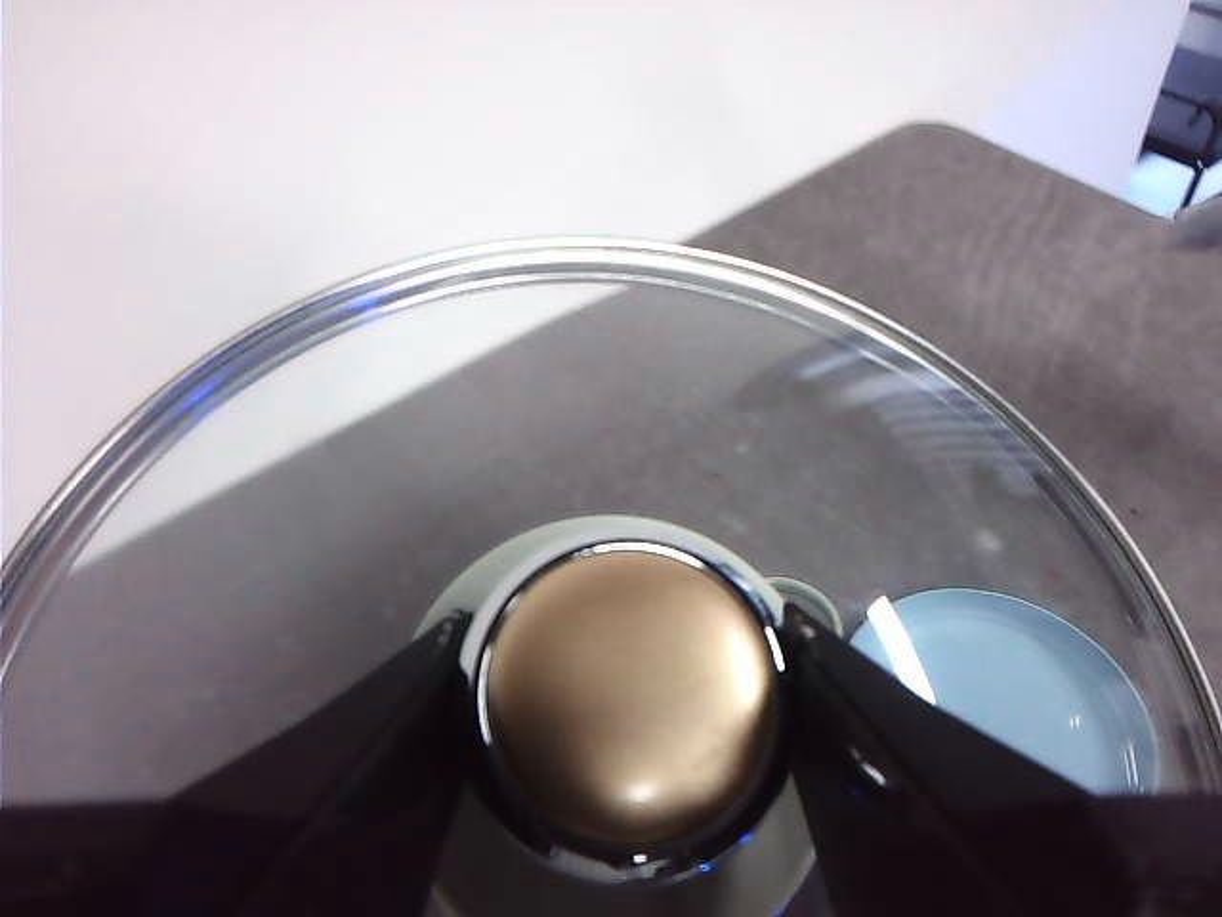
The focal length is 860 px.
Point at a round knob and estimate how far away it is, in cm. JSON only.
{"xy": [631, 669], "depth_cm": 10.2}
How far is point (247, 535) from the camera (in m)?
0.754
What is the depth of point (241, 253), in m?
0.693
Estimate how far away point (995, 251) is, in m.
0.935
